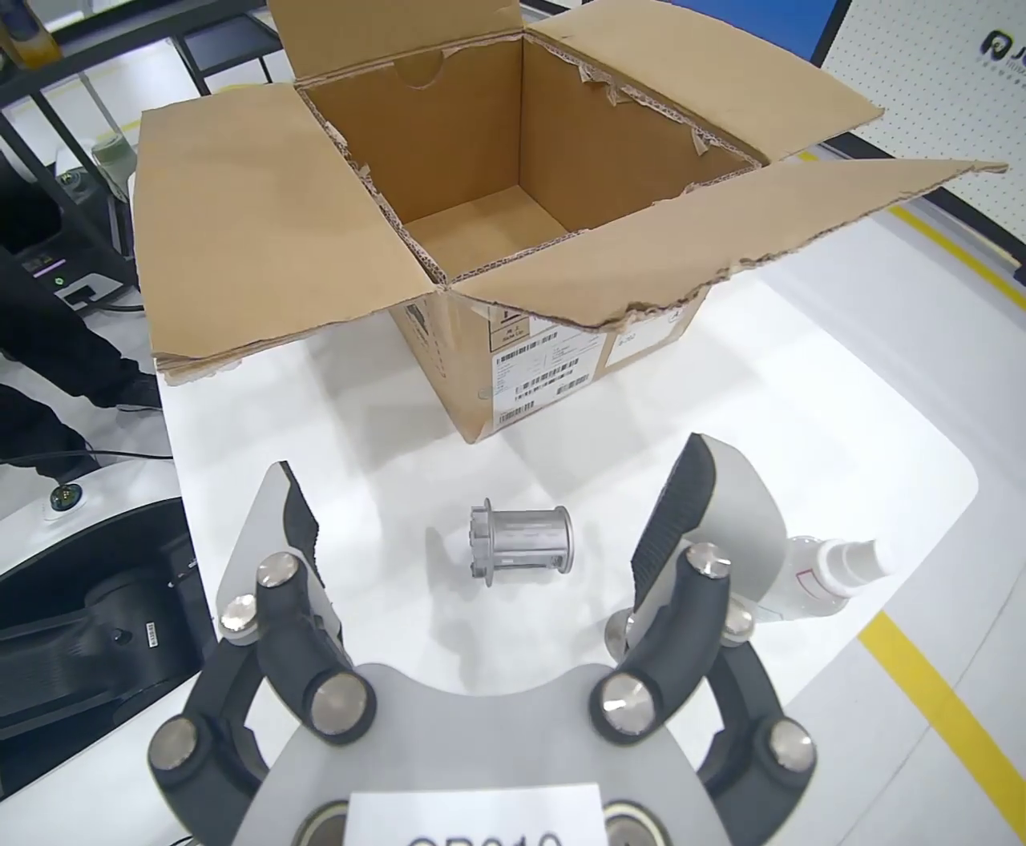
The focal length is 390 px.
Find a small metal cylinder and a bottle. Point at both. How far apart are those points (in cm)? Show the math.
Small metal cylinder: pixel (503, 538), depth ~ 23.3 cm
Bottle: pixel (821, 574), depth ~ 16.8 cm
Gap in the image plane ~ 14.4 cm
Depth gap = 23.3 - 16.8 = 6.5 cm
Total distance = sqrt(gap in the image plane**2 + depth gap**2) = sqrt(14.4**2 + 6.5**2) = 15.8 cm
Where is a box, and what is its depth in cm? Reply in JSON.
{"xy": [543, 198], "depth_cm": 45.4}
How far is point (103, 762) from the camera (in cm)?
40.4
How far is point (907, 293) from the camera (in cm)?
125.2
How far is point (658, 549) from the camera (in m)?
0.089
